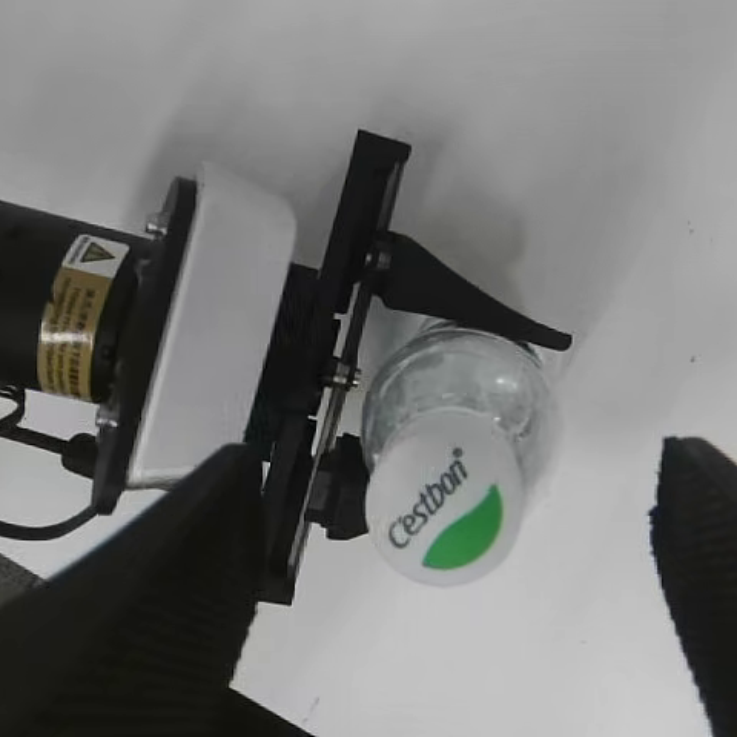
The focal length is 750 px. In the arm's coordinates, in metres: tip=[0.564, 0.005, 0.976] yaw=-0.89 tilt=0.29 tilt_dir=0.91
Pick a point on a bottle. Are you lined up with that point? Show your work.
Bottle: at (458, 423)
Where the gripper would land: (470, 449)
Offset right in the picture ≈ -0.002 m
Offset up in the picture ≈ 0.004 m
Picture right, in the arm's axes = (cos(yaw), sin(yaw)) = (cos(-0.89), sin(-0.89)) = (0.629, -0.777)
Picture up, in the arm's axes = (-sin(yaw), cos(yaw)) = (0.777, 0.629)
Move = offset right · picture right + offset up · picture up = -0.002 · (0.629, -0.777) + 0.004 · (0.777, 0.629) = (0.002, 0.004) m
Goal = tip + move = (0.564, 0.005) + (0.002, 0.004) = (0.566, 0.009) m
Distance to move = √(0.002² + 0.004²) = 0.004 m
Lined up (within 0.02 m)? 0.004 < 0.02, so yes
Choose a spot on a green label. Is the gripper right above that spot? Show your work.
Green label: at (469, 538)
Where the gripper would land: (470, 449)
Offset right in the picture ≈ 0.000 m
Offset up in the picture ≈ -0.017 m
Picture right, in the arm's axes = (cos(yaw), sin(yaw)) = (cos(-0.89), sin(-0.89)) = (0.629, -0.777)
Picture up, in the arm's axes = (-sin(yaw), cos(yaw)) = (0.777, 0.629)
Move = offset right · picture right + offset up · picture up = 0.000 · (0.629, -0.777) + (-0.017) · (0.777, 0.629) = (-0.013, -0.011) m
Goal = tip + move = (0.564, 0.005) + (-0.013, -0.011) = (0.551, -0.006) m
Distance to move = √((-0.013)² + (-0.011)²) = 0.017 m
Lined up (within 0.02 m)? 0.017 < 0.02, so yes
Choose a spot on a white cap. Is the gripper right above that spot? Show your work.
White cap: at (444, 507)
Where the gripper would land: (470, 449)
Offset right in the picture ≈ -0.005 m
Offset up in the picture ≈ -0.011 m
Picture right, in the arm's axes = (cos(yaw), sin(yaw)) = (cos(-0.89), sin(-0.89)) = (0.629, -0.777)
Picture up, in the arm's axes = (-sin(yaw), cos(yaw)) = (0.777, 0.629)
Move = offset right · picture right + offset up · picture up = -0.005 · (0.629, -0.777) + (-0.011) · (0.777, 0.629) = (-0.012, -0.003) m
Goal = tip + move = (0.564, 0.005) + (-0.012, -0.003) = (0.552, 0.002) m
Distance to move = √((-0.012)² + (-0.003)²) = 0.012 m
Lined up (within 0.02 m)? 0.012 < 0.02, so yes
